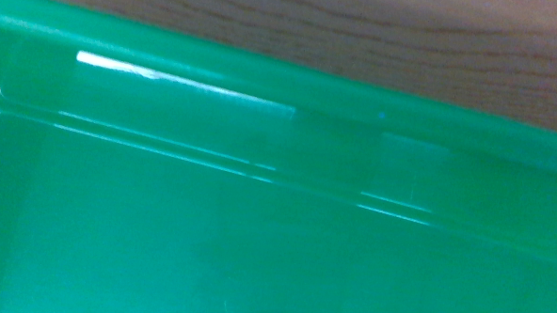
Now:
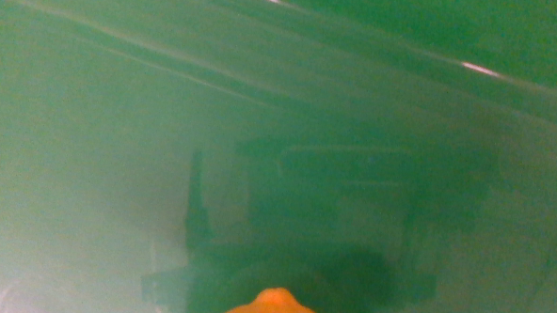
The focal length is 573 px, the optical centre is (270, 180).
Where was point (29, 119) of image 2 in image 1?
[104, 257]
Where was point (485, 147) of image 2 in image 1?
[379, 254]
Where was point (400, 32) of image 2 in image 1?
[323, 189]
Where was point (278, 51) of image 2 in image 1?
[252, 205]
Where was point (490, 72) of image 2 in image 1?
[378, 210]
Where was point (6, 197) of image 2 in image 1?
[92, 305]
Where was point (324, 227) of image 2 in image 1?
[287, 309]
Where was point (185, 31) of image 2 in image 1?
[196, 197]
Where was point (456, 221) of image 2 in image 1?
[366, 300]
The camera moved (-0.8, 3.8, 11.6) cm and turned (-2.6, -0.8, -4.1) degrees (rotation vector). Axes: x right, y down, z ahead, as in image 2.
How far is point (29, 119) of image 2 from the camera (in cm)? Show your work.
Same point in image 1: (104, 257)
Lens distortion: small
With the camera's turn undone = (104, 257) rotated by (2.6, 0.8, 4.1) degrees = (109, 219)
Disparity in y = 219 - 119 = 100 px
Pixels from centre = 219 - 180 = 39 px
Depth = (focal length · move down - pixels from centre · move ahead) / disparity = (573 · 3.8 - 39 · 11.6) / 100 = (2177.4 - 452.4) / 100 = 1725 / 100 = 17.2 cm
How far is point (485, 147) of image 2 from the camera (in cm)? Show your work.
Same point in image 1: (379, 254)
Lens distortion: small
With the camera's turn undone = (379, 254) rotated by (2.6, 0.8, 4.1) degrees = (382, 236)
Disparity in x = 382 - 485 = -103 px
Pixels from centre = 382 - 270 = 112 px
Depth = (focal length · move right - pixels from centre · move ahead) / disparity = (573 · (-0.8) - 112 · 11.6) / (-103) = (-458.4 - 1299.2) / (-103) = -1757.6 / (-103) = 17.1 cm
